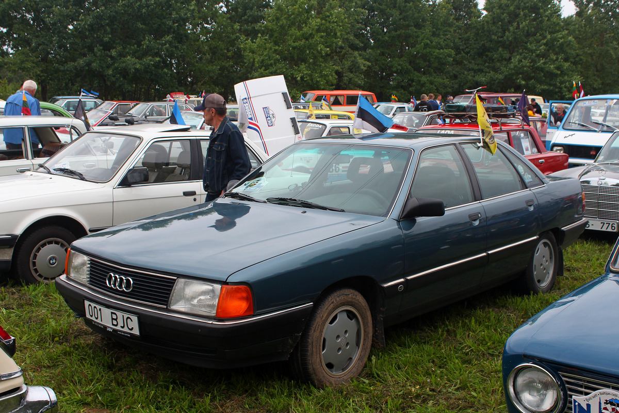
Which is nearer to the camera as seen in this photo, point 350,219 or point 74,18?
point 350,219

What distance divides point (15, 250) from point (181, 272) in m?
2.70

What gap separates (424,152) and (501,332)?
1.50 meters

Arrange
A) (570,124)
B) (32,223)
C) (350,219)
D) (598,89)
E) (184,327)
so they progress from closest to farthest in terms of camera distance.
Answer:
(184,327)
(350,219)
(32,223)
(570,124)
(598,89)

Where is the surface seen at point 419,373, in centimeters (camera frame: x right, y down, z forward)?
(71, 108, 359)

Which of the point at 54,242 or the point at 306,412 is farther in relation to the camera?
the point at 54,242

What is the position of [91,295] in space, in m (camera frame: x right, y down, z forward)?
(-1.30, 0.53, 3.30)

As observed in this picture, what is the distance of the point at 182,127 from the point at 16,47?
3129cm

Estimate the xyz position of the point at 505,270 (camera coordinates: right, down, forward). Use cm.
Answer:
(161, 53, 456)

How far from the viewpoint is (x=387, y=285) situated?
11.6 feet

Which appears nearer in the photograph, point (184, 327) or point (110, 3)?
point (184, 327)

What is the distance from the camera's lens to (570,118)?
12047 millimetres

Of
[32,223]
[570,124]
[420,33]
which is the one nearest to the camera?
[32,223]

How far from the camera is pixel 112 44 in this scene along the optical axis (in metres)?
32.5

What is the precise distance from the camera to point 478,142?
4785 millimetres

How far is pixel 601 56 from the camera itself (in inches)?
2009

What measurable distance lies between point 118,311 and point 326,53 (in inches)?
1273

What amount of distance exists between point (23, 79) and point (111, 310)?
41084mm

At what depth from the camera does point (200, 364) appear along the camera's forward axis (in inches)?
117

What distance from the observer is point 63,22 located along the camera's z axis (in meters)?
31.2

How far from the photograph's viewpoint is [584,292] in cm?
274

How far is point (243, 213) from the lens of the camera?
3.87 meters

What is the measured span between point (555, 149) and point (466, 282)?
8486 mm
